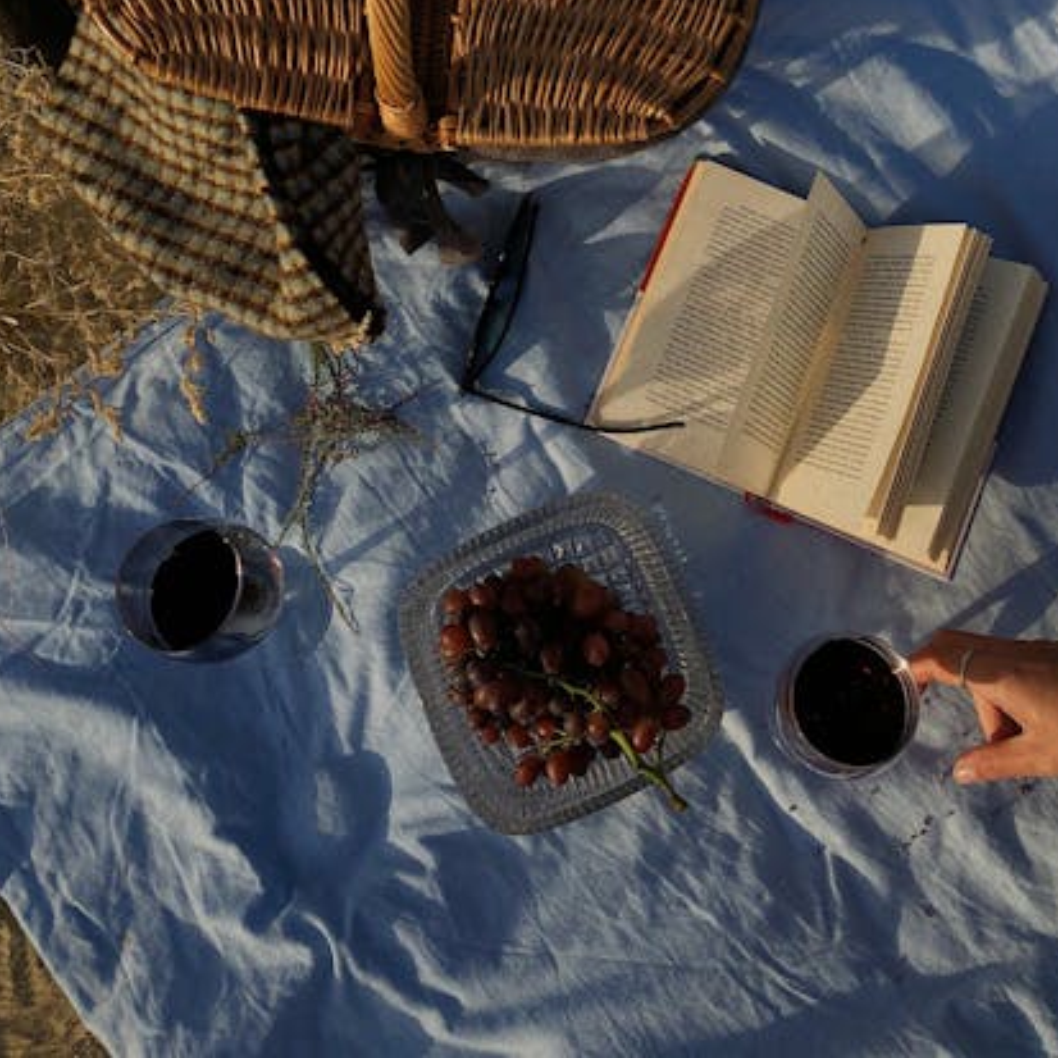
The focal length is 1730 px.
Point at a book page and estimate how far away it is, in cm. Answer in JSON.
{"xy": [703, 316], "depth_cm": 118.1}
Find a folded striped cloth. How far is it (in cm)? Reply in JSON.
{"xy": [219, 198], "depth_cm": 98.7}
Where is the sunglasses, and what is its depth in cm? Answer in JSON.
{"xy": [503, 321], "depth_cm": 123.8}
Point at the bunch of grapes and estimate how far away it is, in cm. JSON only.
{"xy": [559, 672], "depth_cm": 102.1}
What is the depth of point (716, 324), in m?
1.178
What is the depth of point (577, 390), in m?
1.238
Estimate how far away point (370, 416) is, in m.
1.211
